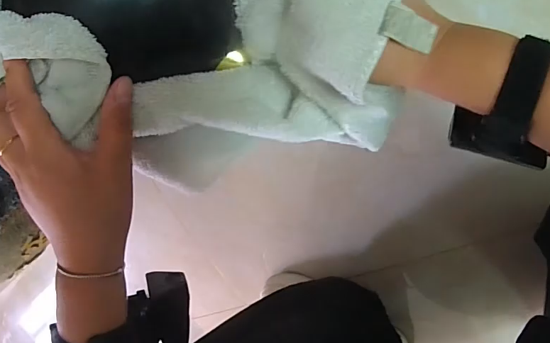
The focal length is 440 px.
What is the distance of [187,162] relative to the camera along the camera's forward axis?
315mm

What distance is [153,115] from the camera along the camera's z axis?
0.262m

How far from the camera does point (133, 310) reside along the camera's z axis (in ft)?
0.919

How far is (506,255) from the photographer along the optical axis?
0.531m

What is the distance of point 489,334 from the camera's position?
0.588m

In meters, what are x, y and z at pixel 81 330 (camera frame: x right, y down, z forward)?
(-0.127, 0.097, 0.250)

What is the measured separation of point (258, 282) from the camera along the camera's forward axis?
2.461 ft

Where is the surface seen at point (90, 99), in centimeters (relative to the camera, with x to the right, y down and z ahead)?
(-10.9, -4.7, 24.3)

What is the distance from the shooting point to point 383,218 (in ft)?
1.952

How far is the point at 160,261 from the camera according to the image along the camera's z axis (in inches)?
34.18

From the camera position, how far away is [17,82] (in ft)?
0.723

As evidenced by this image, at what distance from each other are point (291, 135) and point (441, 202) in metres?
0.342

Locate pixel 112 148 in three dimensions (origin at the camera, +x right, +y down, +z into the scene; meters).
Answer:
(-0.096, -0.017, 0.248)
